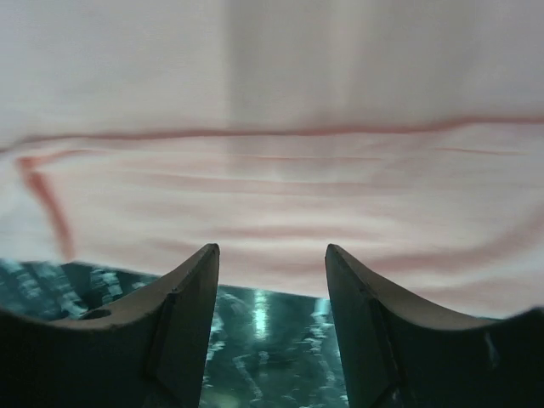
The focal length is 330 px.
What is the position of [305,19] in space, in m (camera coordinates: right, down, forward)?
(0.013, -0.080, 0.140)

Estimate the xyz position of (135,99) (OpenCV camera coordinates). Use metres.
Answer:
(-0.078, -0.061, 0.185)

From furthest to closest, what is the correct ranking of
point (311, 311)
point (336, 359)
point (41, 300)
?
point (41, 300) → point (336, 359) → point (311, 311)

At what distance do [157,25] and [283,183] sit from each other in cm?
10.0

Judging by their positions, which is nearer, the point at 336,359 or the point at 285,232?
the point at 285,232

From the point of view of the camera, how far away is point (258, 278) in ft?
0.768

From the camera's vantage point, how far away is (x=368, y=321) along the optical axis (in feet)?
0.277

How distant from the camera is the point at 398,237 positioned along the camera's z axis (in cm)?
18.5

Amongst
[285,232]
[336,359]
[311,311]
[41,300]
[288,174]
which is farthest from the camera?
[41,300]

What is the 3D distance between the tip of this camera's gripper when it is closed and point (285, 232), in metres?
0.053

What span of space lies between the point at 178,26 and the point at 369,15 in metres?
0.088

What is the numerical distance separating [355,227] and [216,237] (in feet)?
0.296

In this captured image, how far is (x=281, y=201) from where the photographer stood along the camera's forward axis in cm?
19.0

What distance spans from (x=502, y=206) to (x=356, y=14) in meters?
0.112

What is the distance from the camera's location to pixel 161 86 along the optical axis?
17.6 cm

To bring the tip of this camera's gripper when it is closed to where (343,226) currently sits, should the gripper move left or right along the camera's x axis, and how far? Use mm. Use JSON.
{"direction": "right", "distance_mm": 41}

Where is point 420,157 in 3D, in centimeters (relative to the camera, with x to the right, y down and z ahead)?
(6.9, -2.4, 15.7)

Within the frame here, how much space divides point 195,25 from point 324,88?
6.7 cm

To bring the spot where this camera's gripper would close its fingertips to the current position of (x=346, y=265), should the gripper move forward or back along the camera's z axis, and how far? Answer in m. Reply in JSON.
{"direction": "back", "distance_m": 0.036}

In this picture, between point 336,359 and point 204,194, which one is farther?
point 336,359

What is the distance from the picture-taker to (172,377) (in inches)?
3.28

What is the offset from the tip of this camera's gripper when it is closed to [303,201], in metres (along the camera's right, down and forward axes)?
(0.018, -0.023, 0.037)

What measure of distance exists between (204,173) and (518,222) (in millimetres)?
166

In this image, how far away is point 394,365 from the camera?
66 mm

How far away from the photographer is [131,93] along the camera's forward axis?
18.4cm

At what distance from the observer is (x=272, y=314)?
0.833ft

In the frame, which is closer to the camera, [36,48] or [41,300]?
[36,48]
